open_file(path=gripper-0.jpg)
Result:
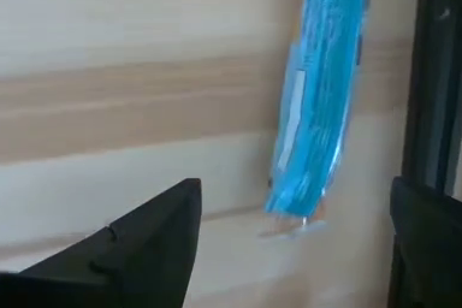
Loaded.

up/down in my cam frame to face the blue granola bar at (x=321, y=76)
up
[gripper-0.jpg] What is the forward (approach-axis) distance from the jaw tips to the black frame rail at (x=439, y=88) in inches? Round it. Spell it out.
four inches
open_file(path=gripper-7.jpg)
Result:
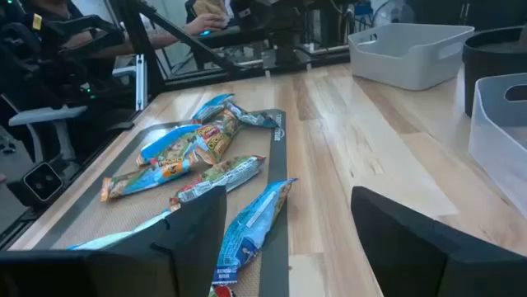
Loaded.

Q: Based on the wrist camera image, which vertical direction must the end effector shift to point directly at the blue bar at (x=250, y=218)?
down
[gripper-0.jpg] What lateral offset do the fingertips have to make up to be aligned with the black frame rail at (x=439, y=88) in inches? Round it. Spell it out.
right three inches
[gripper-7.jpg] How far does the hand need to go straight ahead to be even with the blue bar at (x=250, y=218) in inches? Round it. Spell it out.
five inches
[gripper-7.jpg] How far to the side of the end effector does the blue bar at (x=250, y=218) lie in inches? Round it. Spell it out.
left one inch
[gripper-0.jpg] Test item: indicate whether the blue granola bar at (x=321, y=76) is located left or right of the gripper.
right
